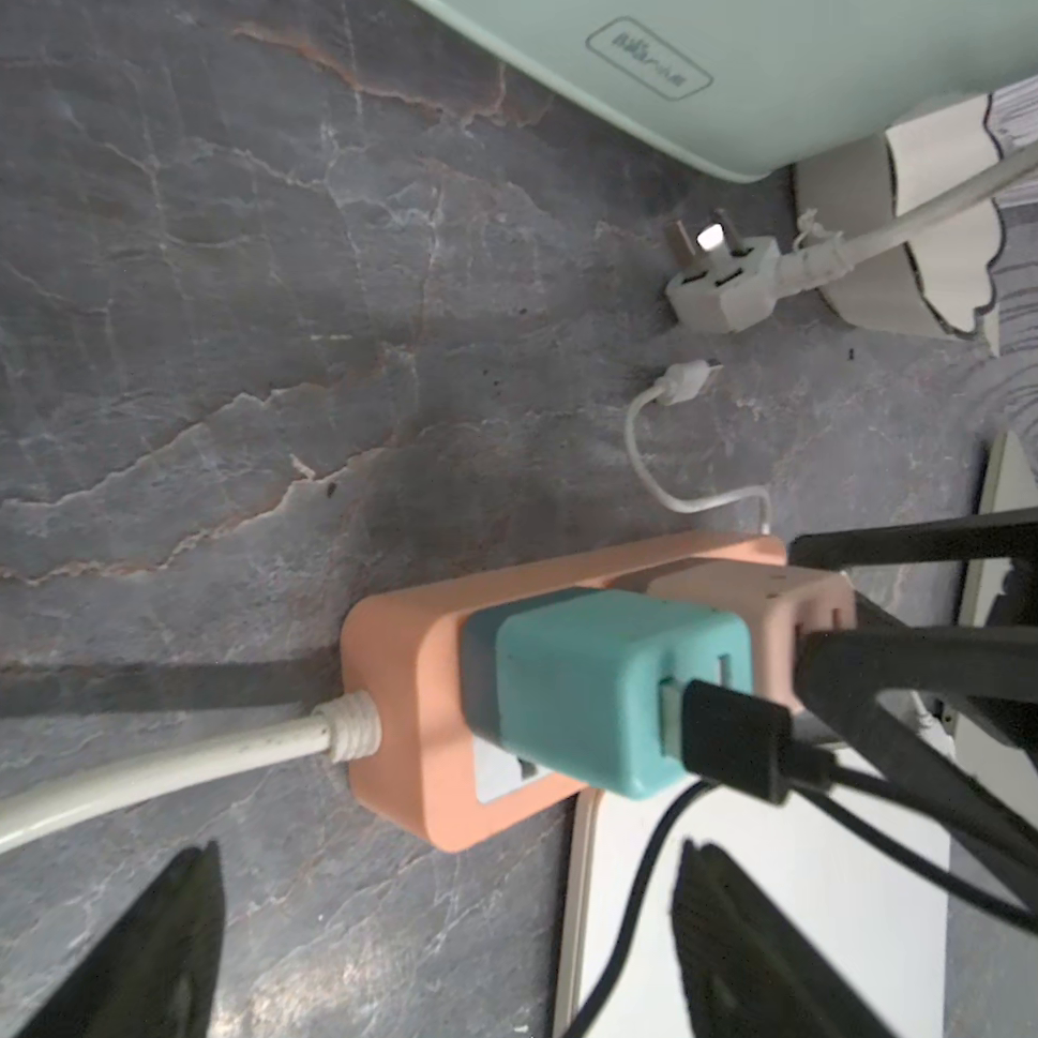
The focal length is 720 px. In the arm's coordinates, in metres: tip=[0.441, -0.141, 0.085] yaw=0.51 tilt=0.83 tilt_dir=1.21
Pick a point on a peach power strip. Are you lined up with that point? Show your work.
Peach power strip: pixel (399, 643)
Spot straight below the gripper: (246, 751)
Error right in the picture ≈ 0.030 m
Error up in the picture ≈ 0.017 m
Picture right, in the arm's axes = (cos(yaw), sin(yaw)) = (cos(0.51), sin(0.51)) = (0.873, 0.488)
Picture up, in the arm's axes = (-sin(yaw), cos(yaw)) = (-0.488, 0.873)
Move = error right × picture right + error up × picture up = 0.030 × (0.873, 0.488) + 0.017 × (-0.488, 0.873) = (0.018, 0.029) m
Target = tip + move = (0.441, -0.141) + (0.018, 0.029) = (0.459, -0.112) m
Length of the move = √(0.018² + 0.029²) = 0.034 m
Lined up (within 0.02 m)? 0.034 ≥ 0.02, so no
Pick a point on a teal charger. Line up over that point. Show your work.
Teal charger: pixel (591, 652)
Spot straight below the gripper: (246, 751)
Error right in the picture ≈ 0.040 m
Error up in the picture ≈ 0.021 m
Picture right, in the arm's axes = (cos(yaw), sin(yaw)) = (cos(0.51), sin(0.51)) = (0.873, 0.488)
Picture up, in the arm's axes = (-sin(yaw), cos(yaw)) = (-0.488, 0.873)
Move = error right × picture right + error up × picture up = 0.040 × (0.873, 0.488) + 0.021 × (-0.488, 0.873) = (0.025, 0.038) m
Target = tip + move = (0.441, -0.141) + (0.025, 0.038) = (0.466, -0.103) m
Length of the move = √(0.025² + 0.038²) = 0.045 m
Already lined up (within 0.02 m)? 0.045 ≥ 0.02, so no
